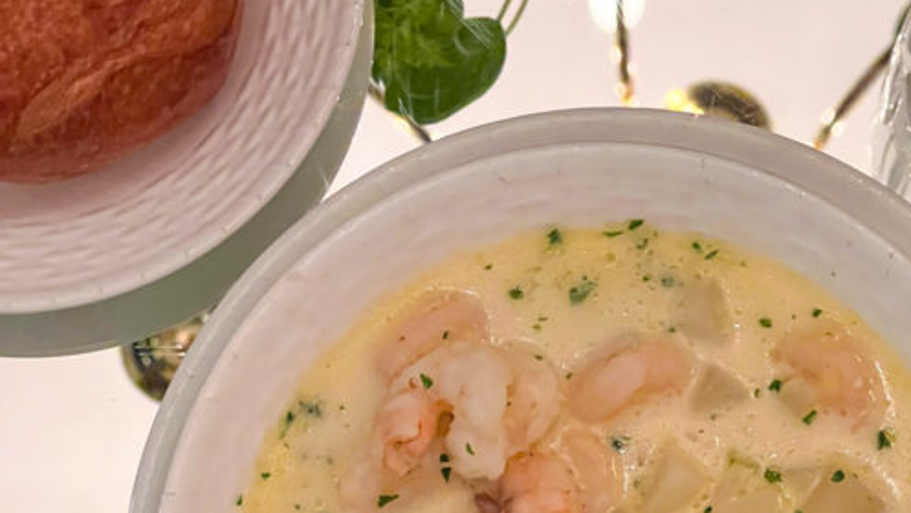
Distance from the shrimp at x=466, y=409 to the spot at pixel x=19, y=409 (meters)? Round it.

0.14

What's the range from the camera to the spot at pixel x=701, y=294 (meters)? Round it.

0.45

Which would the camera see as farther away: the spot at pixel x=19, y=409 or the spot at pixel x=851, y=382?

spot at pixel x=19, y=409

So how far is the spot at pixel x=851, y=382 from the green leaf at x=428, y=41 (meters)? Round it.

0.12

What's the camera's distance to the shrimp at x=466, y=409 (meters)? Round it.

0.43

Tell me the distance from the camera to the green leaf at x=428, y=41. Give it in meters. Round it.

0.49

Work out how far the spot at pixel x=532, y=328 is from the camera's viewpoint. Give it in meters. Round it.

0.45

